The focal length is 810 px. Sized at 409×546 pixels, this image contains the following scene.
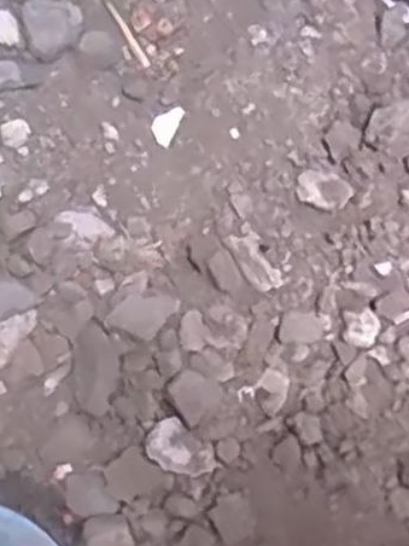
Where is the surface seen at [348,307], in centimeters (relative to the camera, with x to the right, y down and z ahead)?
(22.6, 5.5, 132.1)

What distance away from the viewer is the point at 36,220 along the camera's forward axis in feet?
4.29

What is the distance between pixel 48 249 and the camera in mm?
1284

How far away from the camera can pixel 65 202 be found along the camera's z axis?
1327 mm

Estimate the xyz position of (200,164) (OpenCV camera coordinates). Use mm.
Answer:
(-8, -184, 1401)

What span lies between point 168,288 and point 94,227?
0.516 ft

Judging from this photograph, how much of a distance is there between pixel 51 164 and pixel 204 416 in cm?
48.5

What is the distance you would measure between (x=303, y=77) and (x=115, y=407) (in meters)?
0.72

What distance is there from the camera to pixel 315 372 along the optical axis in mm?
1304

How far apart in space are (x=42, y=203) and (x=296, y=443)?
561 mm

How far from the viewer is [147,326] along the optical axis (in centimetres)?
120.2

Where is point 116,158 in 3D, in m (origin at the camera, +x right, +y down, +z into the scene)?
(-0.151, -0.193, 1.378)

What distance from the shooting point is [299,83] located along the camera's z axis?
1.53 metres

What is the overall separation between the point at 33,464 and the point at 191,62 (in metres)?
0.76

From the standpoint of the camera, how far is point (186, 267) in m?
1.30

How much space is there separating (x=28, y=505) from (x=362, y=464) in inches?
20.74

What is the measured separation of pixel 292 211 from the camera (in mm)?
1401

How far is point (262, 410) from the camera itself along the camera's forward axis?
1.29 m
